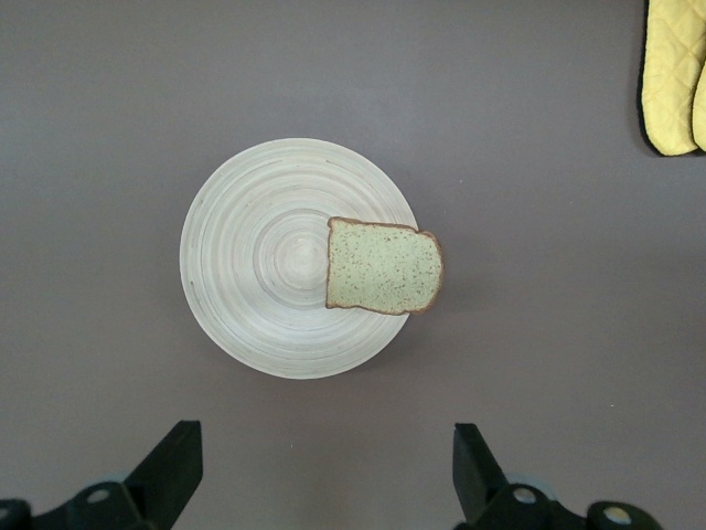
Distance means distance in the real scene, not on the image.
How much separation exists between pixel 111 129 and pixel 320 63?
10.71 inches

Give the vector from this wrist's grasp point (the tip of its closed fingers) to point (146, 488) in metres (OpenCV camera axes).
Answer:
(-0.046, -0.003, -0.050)

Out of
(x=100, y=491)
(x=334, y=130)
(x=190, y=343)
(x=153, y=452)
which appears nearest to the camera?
(x=100, y=491)

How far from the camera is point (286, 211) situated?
541 millimetres

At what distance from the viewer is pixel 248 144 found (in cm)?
53.6

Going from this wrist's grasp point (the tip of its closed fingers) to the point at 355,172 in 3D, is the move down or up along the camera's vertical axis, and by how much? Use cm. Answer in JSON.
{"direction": "up", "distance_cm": 17.8}

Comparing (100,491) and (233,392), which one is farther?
(233,392)

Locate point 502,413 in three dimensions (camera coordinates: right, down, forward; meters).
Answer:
(0.206, 0.202, 0.599)

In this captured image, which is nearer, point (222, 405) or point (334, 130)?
point (334, 130)

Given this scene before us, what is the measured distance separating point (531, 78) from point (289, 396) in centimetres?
51.9

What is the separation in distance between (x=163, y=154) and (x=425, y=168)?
330 mm

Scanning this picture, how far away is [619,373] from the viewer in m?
0.588

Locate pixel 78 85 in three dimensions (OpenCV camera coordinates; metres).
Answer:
(-0.340, -0.225, 0.518)

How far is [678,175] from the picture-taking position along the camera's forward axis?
0.537 metres

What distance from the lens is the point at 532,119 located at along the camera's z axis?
529 mm

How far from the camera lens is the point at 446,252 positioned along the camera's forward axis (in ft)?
1.839

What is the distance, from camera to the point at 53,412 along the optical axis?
0.595m

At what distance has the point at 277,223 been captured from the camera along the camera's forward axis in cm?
54.5

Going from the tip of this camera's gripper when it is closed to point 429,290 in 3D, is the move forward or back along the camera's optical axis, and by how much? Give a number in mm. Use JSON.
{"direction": "forward", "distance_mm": 341}

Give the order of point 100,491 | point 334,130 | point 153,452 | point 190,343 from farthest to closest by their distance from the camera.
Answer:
point 190,343 → point 334,130 → point 153,452 → point 100,491

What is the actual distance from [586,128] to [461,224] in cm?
19.3

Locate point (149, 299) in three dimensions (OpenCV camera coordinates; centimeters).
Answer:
(-27.7, 4.0, 56.9)

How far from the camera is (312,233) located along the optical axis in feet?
1.801

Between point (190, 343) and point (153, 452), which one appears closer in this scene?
point (153, 452)

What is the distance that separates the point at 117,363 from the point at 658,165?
75.8 centimetres

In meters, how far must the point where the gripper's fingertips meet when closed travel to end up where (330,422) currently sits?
0.465

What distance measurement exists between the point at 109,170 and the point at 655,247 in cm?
71.0
